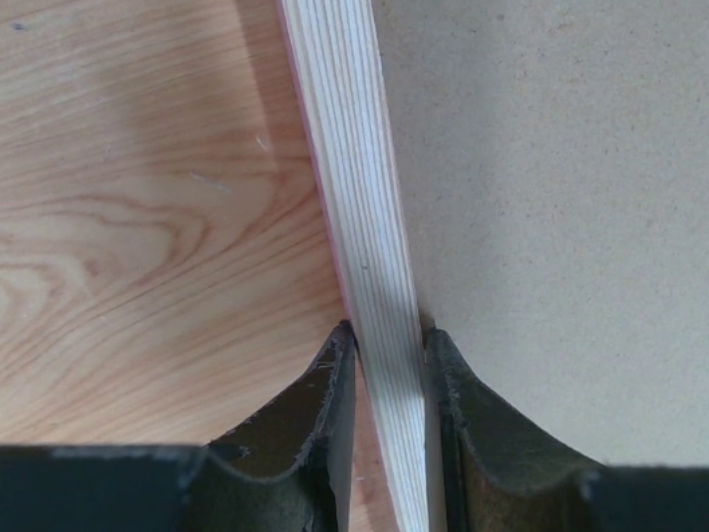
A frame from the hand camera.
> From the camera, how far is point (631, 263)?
Approx. 159 millimetres
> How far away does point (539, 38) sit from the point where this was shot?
Approx. 126 millimetres
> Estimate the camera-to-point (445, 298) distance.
Approx. 153 millimetres
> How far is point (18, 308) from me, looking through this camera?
Approx. 136 millimetres
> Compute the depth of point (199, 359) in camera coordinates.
Approx. 152 millimetres
